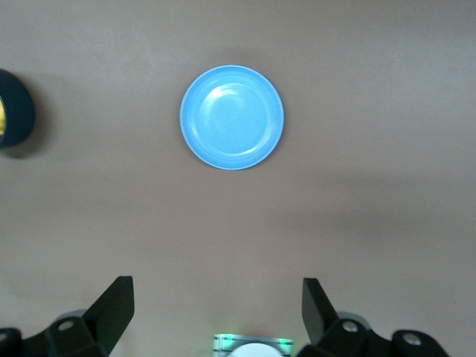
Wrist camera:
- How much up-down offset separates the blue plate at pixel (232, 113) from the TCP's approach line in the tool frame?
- up: 14.3 cm
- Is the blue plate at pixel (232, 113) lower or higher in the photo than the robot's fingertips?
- higher
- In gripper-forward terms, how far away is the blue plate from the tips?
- 42.6 cm
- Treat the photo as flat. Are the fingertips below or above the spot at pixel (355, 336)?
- above
